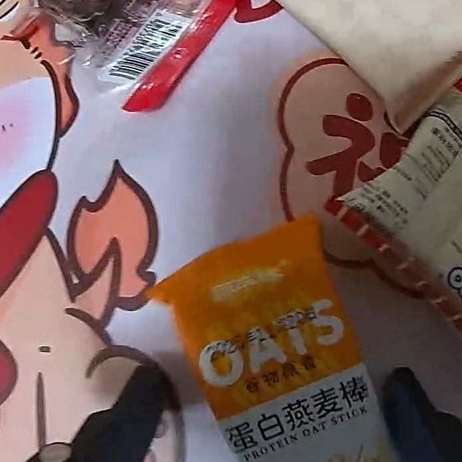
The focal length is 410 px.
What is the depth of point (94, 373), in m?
0.13
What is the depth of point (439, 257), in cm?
10.9
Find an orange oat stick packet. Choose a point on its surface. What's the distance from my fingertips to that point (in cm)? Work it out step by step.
Where the fingertips would meet: pixel (267, 377), depth ~ 13.1 cm
Orange oat stick packet: pixel (291, 372), depth ~ 10.4 cm
Forward = object depth - fingertip depth = 10.4 - 13.1 = -2.7 cm
Right of the fingertips ~ 0.6 cm
Down from the fingertips ~ -0.8 cm
Total distance = sqrt(forward**2 + right**2 + down**2) = sqrt((-2.7)**2 + 0.6**2 + (-0.8)**2) = 2.9 cm
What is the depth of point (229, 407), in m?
0.10
